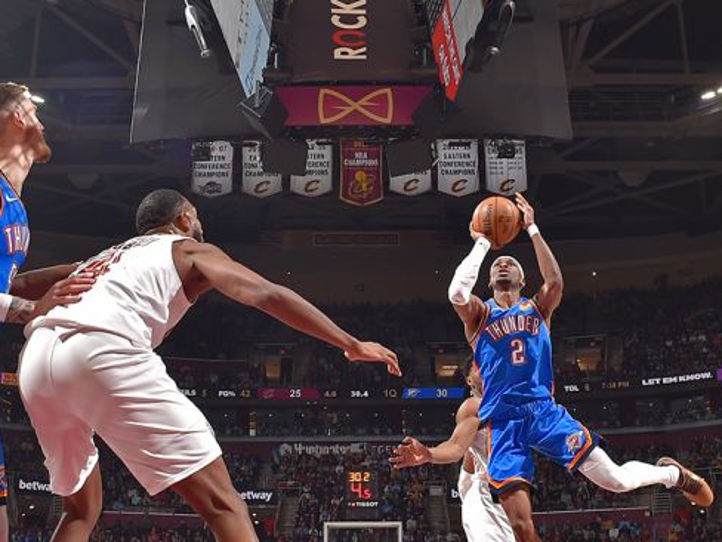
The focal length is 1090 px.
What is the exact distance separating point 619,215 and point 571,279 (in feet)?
9.59

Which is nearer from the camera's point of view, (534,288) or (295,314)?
(295,314)

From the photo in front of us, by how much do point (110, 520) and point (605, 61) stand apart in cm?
1940

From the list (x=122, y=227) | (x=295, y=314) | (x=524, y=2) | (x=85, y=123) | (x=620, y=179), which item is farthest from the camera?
(x=122, y=227)

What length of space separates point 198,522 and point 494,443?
2681 centimetres

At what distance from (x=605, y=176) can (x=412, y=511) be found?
1112 centimetres

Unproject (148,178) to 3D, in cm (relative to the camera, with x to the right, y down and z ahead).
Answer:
(-584, -258, 3057)

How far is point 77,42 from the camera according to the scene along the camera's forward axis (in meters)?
25.4

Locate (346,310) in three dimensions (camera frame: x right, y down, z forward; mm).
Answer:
(-430, 1297, 36470)

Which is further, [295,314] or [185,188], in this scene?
[185,188]

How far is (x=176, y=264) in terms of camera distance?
4366mm

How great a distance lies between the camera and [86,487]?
4.87 m

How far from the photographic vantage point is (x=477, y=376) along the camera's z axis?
23.5 ft

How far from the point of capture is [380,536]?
27.7m

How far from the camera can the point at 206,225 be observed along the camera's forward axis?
33.7m

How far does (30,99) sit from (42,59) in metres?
21.3

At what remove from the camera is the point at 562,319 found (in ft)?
119

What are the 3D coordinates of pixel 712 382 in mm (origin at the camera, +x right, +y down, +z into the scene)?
(10388, 3300, 31543)

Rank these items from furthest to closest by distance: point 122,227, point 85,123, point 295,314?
point 122,227 → point 85,123 → point 295,314

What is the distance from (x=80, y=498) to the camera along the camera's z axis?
483 centimetres

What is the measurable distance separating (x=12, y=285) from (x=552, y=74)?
11546mm

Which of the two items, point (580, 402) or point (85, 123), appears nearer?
point (85, 123)

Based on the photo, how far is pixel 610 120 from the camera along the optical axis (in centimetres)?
2528
